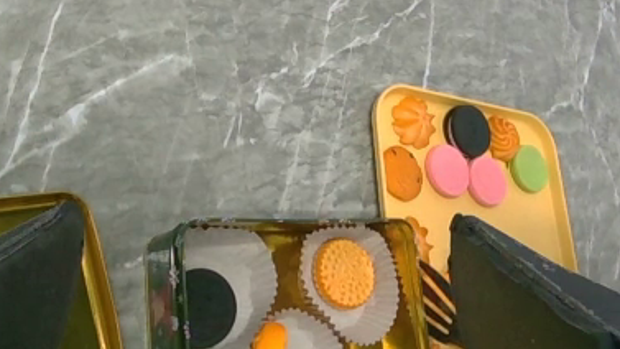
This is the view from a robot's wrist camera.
### With a barrier placed midway between the black cookie at pixel column 212, row 300 and the orange cookie at pixel column 402, row 170, which side of it in the image, left or right, would the arm reach to grab the black cookie at pixel column 212, row 300?
left

### If the picture were rotated 270 degrees clockwise, would the black cookie at pixel column 212, row 300 appear below or above the orange cookie at pixel column 402, row 170?
below

